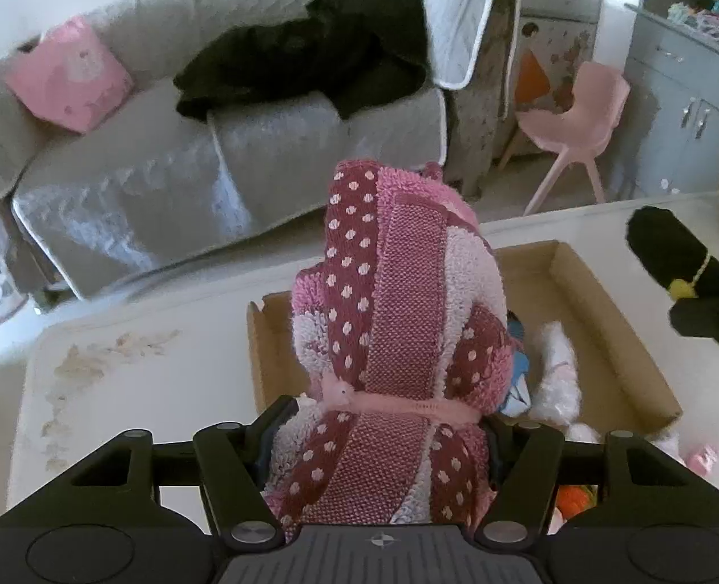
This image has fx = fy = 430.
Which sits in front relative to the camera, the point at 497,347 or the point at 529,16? The point at 497,347
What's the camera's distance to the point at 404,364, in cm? 10.7 centimeters
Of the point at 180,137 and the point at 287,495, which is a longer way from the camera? The point at 180,137
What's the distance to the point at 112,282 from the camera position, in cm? 108.7 centimeters
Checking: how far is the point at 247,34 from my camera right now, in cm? 93.6 centimeters
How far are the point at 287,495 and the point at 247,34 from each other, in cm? 113.9 centimeters
